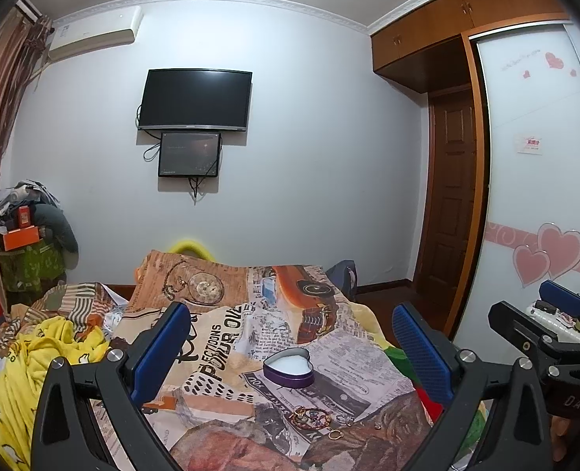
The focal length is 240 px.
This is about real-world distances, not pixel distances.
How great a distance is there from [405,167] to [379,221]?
586 millimetres

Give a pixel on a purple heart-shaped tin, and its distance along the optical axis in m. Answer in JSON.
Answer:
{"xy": [289, 367], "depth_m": 0.432}

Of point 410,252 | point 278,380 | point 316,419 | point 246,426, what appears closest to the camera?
point 246,426

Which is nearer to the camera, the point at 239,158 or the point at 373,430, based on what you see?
the point at 373,430

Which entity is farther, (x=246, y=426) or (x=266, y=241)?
(x=266, y=241)

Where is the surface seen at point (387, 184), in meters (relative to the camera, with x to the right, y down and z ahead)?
(0.855, -0.451, 1.971)

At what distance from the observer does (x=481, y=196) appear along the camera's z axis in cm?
95.1

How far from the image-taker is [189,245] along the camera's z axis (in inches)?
59.90

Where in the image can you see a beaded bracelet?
[310,417]

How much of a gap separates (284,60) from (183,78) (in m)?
0.751

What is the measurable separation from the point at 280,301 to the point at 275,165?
1064 millimetres

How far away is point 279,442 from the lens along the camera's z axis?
0.238m

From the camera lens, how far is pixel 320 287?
0.949 metres

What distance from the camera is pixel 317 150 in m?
1.700

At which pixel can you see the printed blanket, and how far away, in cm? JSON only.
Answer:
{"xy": [228, 336], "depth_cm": 53.0}

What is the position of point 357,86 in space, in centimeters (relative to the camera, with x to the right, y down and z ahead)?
(55.8, -124.1, 168.5)

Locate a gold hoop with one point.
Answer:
(336,434)

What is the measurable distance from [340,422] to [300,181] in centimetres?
158.1

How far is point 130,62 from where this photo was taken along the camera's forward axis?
109.6 cm

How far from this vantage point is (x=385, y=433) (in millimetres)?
254

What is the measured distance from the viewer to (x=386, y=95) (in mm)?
1790
